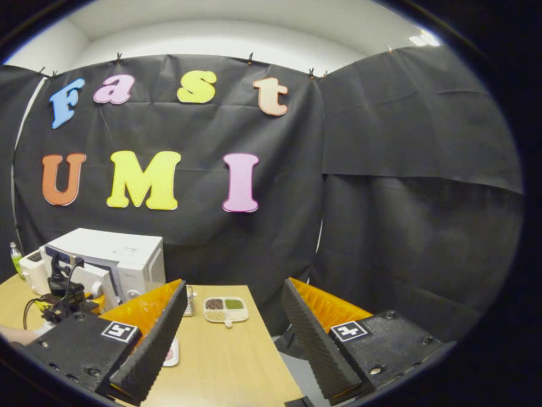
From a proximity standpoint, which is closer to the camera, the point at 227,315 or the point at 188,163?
the point at 227,315

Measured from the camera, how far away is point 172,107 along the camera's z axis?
724 mm

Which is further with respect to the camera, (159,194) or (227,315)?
(159,194)

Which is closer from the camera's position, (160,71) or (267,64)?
(160,71)

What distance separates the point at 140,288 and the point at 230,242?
0.500m

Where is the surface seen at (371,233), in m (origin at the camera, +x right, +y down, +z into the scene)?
(0.418, 0.131, 0.706)

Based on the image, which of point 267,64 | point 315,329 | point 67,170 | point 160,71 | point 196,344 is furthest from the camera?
point 267,64

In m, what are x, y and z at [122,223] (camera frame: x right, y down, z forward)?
(-0.670, 0.103, 0.695)

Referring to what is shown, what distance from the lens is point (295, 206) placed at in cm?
95.3

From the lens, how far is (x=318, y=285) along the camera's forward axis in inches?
36.96

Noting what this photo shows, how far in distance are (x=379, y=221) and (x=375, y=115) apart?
0.488m

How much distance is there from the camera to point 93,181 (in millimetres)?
591

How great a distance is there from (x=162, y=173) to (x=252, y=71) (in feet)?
2.594

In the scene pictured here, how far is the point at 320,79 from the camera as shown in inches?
36.56

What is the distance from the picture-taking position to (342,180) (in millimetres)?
867

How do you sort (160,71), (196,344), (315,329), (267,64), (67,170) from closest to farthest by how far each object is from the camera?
1. (315,329)
2. (196,344)
3. (67,170)
4. (160,71)
5. (267,64)

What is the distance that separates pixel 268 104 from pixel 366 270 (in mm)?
966

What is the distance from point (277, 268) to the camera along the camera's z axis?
968 millimetres

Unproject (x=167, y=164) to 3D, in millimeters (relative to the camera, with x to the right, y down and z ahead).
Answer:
(-452, -200, 757)

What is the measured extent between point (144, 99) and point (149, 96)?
0.028 m

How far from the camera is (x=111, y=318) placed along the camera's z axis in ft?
0.191

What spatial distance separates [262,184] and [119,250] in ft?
2.199

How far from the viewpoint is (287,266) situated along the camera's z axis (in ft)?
3.229
